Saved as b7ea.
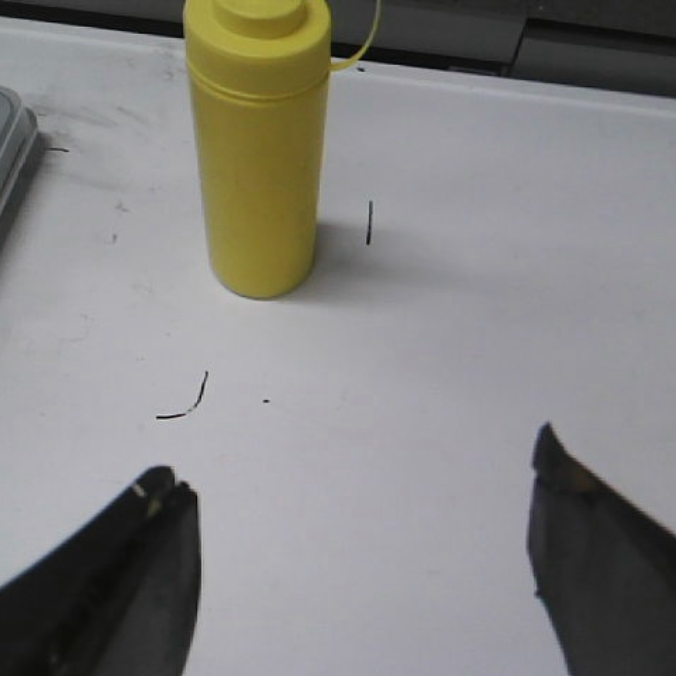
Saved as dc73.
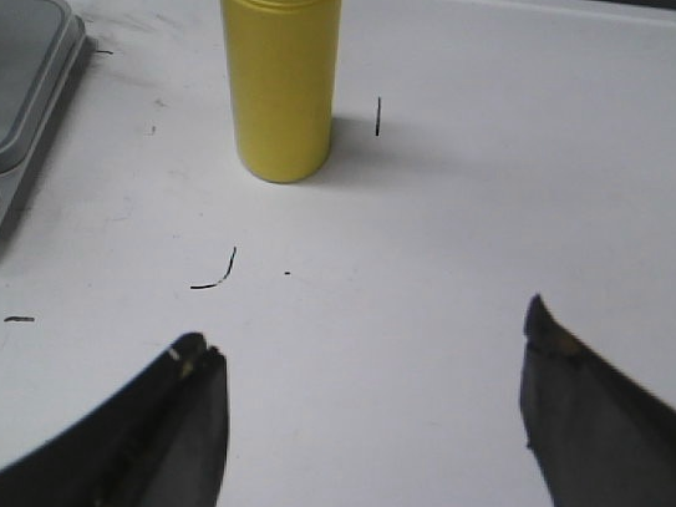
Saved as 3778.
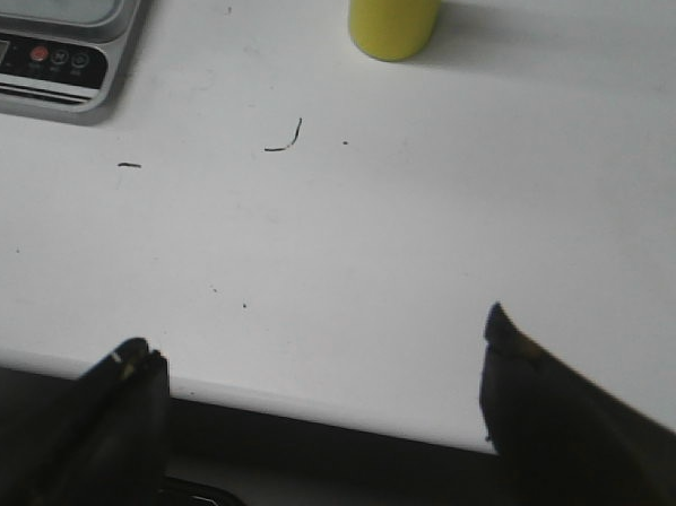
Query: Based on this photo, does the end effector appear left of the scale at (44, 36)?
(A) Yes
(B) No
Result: (B)
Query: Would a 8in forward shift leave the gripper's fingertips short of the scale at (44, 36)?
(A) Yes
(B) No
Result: (A)
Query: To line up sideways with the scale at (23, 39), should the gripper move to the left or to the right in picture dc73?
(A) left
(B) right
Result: (A)
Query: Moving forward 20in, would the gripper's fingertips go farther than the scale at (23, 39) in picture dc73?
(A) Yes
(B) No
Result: (A)
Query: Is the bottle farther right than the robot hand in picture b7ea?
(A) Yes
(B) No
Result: (B)
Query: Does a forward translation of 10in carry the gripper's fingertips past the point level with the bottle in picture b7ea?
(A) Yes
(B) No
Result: (A)
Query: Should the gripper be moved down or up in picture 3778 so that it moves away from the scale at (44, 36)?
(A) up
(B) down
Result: (B)
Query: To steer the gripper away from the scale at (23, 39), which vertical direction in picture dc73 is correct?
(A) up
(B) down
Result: (B)
